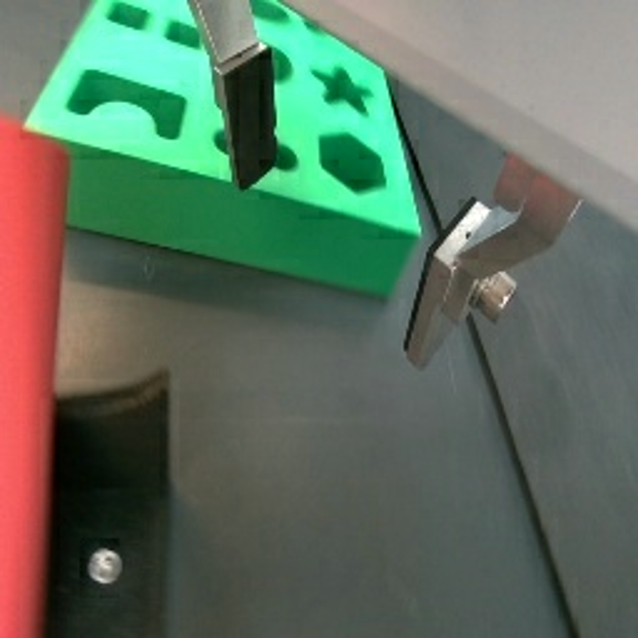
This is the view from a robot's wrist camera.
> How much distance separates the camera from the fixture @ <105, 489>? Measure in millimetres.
169
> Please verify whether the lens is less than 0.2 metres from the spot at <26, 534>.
yes
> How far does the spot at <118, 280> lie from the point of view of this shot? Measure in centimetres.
23.0
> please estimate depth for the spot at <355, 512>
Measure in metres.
0.205
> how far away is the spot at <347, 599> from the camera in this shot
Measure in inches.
7.2
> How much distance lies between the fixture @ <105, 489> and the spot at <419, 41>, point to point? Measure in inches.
6.9
